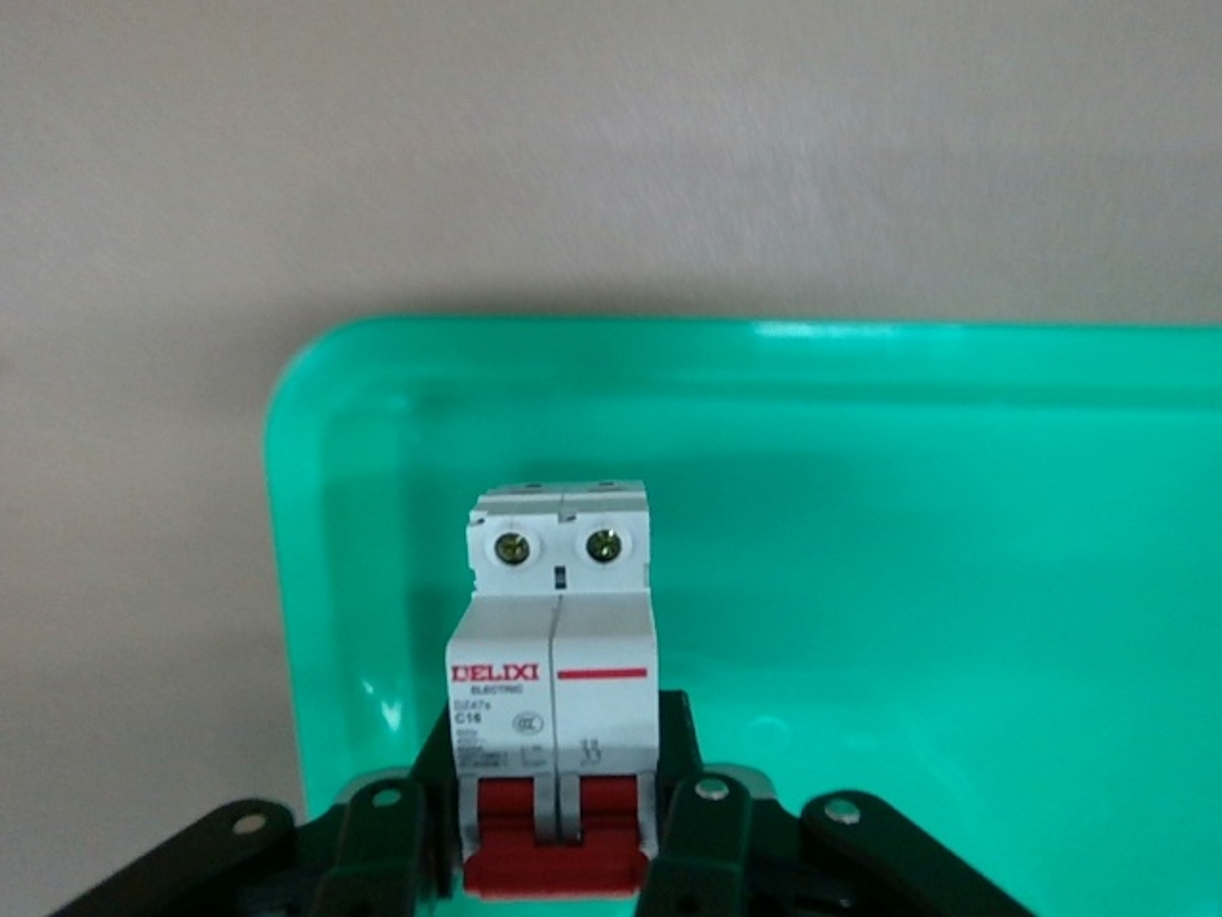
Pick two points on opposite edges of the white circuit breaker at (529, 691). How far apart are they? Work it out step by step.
Physical span ≈ 3.6 cm
Edges: (448, 695), (658, 687)
Span in the image = √((658 − 448)² + (695 − 687)²) = 210 px
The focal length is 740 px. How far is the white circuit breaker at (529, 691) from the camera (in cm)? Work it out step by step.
Depth = focal length × physical span ÷ span in the image = 740 × 3.6 ÷ 210 = 12.7 cm
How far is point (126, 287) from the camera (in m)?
0.203
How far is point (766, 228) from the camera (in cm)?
19.0
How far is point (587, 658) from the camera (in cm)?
12.3
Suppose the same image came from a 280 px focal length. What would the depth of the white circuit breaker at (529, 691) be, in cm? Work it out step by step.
Depth = focal length × physical span ÷ span in the image = 280 × 3.6 ÷ 210 = 4.8 cm
